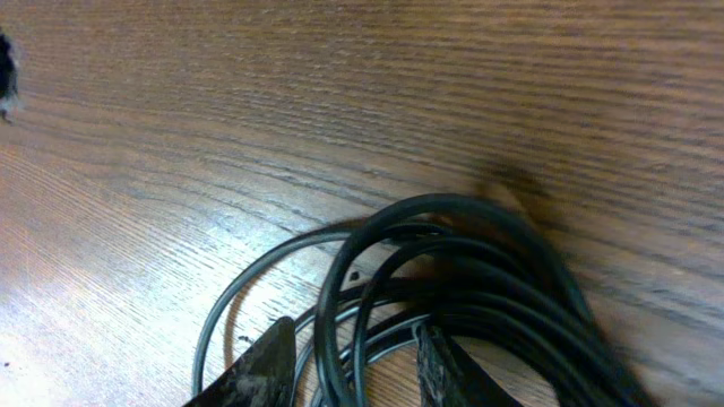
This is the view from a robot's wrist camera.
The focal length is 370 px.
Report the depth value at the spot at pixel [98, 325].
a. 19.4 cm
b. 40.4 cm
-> a. 19.4 cm
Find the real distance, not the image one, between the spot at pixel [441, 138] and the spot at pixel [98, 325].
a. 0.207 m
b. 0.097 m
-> a. 0.207 m
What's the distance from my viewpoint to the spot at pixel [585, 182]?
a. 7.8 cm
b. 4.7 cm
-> a. 7.8 cm
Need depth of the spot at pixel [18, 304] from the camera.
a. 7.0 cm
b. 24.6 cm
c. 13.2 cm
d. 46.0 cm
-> b. 24.6 cm
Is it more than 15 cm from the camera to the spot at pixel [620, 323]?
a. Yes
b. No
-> b. No
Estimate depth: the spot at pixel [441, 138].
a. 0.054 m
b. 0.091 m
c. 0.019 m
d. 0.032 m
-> b. 0.091 m
